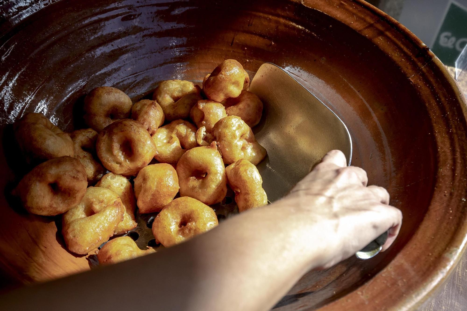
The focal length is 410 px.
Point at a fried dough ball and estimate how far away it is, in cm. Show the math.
Location: (53, 186)
Edges: (22, 202), (85, 170)
Span in pixels = √((85 - 22)² + (202 - 170)²) = 71 px
Real span ≈ 7.5 cm
Depth = focal length · real span / span in pixels = 410 · 7.5 / 71 = 43.3 cm
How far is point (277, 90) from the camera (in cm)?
58.1
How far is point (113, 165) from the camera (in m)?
0.501
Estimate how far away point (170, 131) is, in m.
0.561
